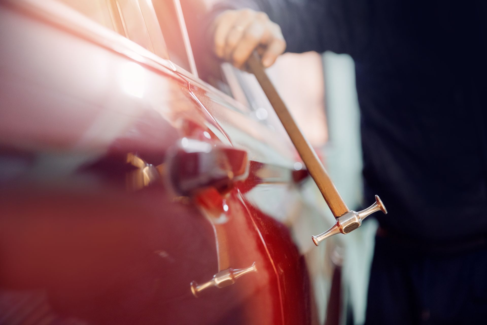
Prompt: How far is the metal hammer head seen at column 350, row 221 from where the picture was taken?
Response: 13.5 inches

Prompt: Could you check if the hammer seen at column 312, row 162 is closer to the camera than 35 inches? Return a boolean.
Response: true

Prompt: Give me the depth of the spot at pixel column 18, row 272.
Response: 8.2 inches

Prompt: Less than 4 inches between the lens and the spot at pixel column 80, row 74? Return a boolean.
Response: false

